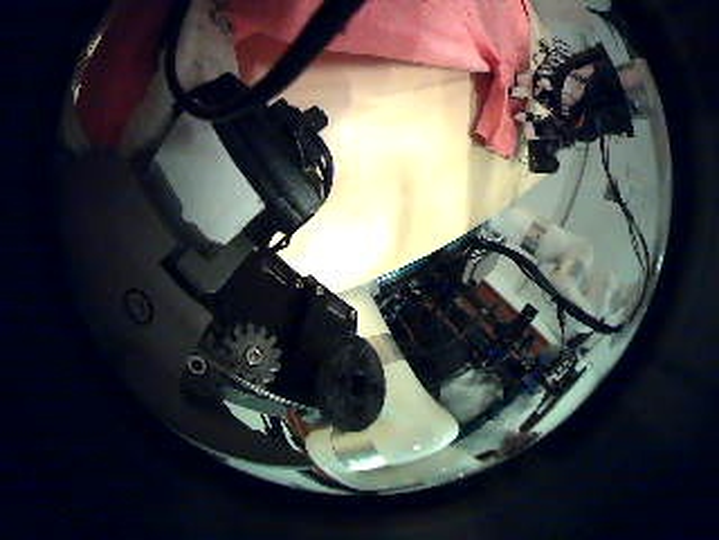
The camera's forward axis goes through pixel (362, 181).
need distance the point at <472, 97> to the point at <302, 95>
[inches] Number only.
7.9
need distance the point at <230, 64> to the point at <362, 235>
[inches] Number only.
8.2
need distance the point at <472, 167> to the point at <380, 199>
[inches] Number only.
6.2
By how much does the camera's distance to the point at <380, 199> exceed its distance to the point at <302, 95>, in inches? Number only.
2.5
